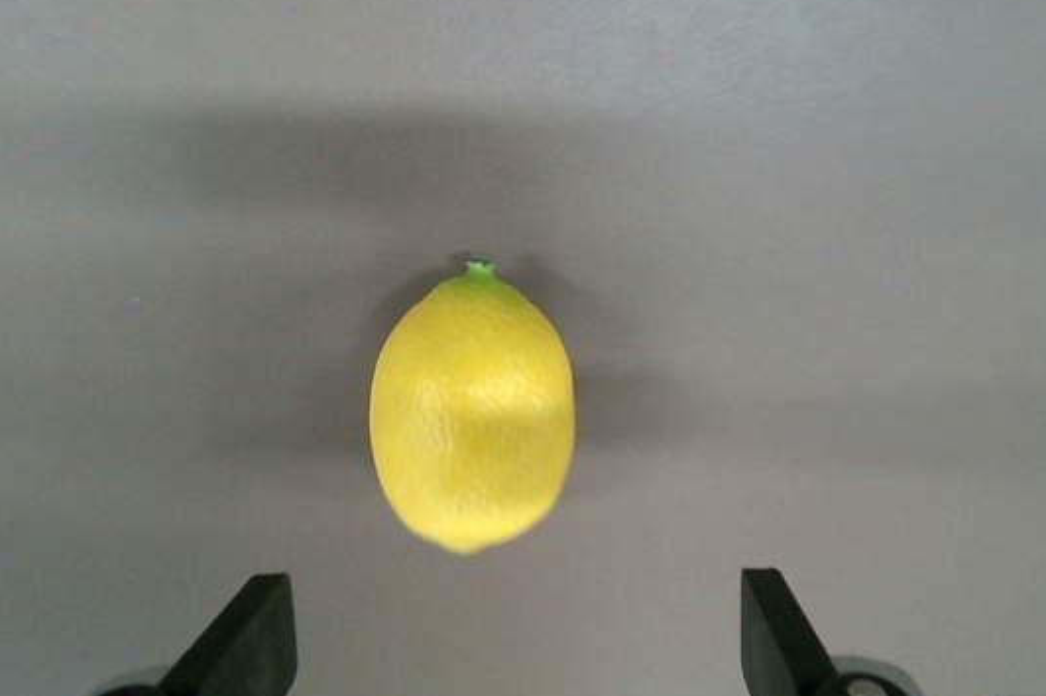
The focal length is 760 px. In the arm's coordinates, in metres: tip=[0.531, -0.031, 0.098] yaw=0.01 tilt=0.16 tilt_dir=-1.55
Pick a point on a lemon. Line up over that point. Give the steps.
Lemon: at (474, 409)
Spot straight below the gripper: (528, 461)
Error right in the picture ≈ -0.014 m
Error up in the picture ≈ 0.017 m
Picture right, in the arm's axes = (cos(yaw), sin(yaw)) = (cos(0.01), sin(0.01)) = (1.000, 0.010)
Picture up, in the arm's axes = (-sin(yaw), cos(yaw)) = (-0.010, 1.000)
Move = error right * picture right + error up * picture up = -0.014 * (1.000, 0.010) + 0.017 * (-0.010, 1.000) = (-0.014, 0.017) m
Goal = tip + move = (0.531, -0.031) + (-0.014, 0.017) = (0.517, -0.014) m
Length of the move = sqrt((-0.014)^2 + 0.017^2) = 0.022 m
Lined up before the move (within 0.02 m)? 0.022 >= 0.02, so no
